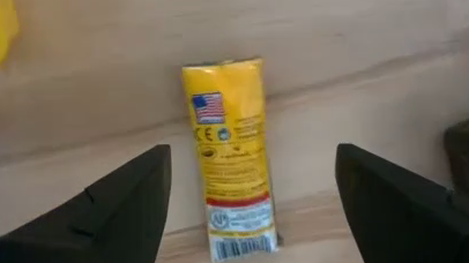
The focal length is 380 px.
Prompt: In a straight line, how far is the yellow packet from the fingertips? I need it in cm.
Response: 5.6

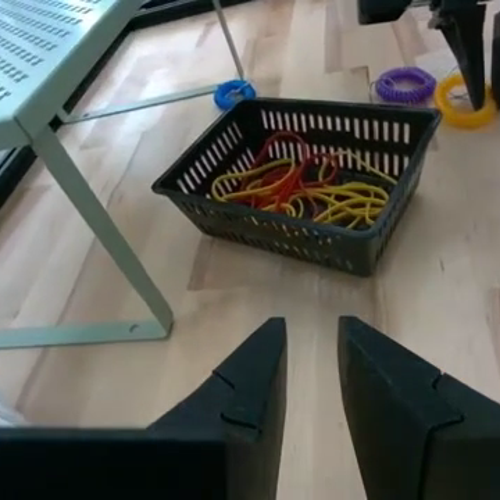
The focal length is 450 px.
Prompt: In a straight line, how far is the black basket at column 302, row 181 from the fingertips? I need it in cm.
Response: 22.8

